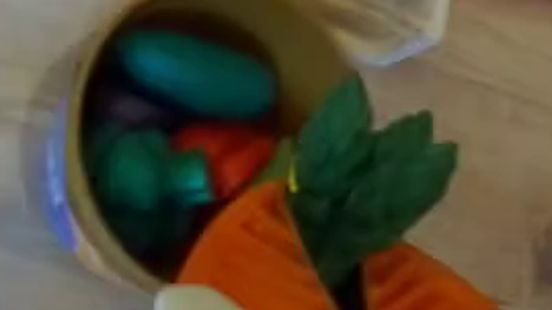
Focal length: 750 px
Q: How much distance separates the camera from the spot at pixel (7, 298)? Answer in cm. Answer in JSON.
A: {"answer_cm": 34.6}
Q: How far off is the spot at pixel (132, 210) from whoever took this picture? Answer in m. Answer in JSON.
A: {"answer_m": 0.327}
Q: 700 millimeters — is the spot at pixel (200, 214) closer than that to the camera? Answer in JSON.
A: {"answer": true}
